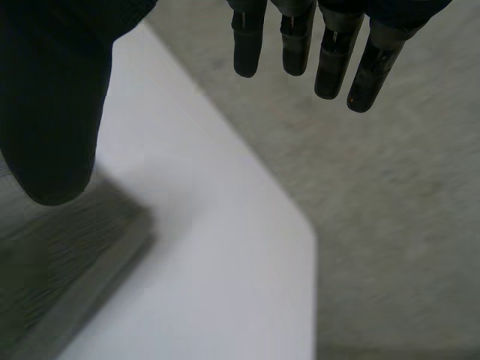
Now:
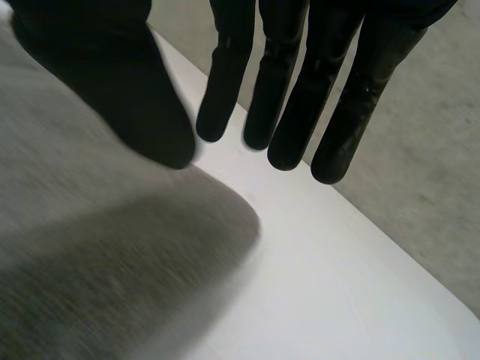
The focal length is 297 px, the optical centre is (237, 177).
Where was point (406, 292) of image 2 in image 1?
[249, 207]
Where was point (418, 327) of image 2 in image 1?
[243, 233]
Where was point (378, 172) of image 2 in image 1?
[258, 100]
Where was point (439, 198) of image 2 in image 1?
[305, 131]
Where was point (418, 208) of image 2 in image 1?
[287, 139]
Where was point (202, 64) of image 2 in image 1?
out of view
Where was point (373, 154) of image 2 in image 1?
[255, 81]
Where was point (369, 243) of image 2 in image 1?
[230, 164]
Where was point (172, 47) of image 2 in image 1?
out of view
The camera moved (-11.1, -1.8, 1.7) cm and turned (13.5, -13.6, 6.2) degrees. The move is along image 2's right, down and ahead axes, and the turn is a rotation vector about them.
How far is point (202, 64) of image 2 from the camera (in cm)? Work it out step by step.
In image 1: out of view, so can't triangulate
Depth by eye ≈ 75.6 cm
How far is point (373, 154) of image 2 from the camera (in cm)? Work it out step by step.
In image 1: (255, 81)
Lens distortion: small
Without the rotation = (255, 81) rotated by (-13.5, 13.6, -6.2) degrees = (319, 147)
Disparity in x = 319 − 373 = -54 px
Pixels from centre = 319 − 237 = 82 px
Depth = (focal length × move right − pixels from centre × move ahead) / disparity = (297 × (-11.1) − 82 × 1.7) / (-54) = (-3296.7 − 139.4) / (-54) = -3436.1 / (-54) = 63.6 cm
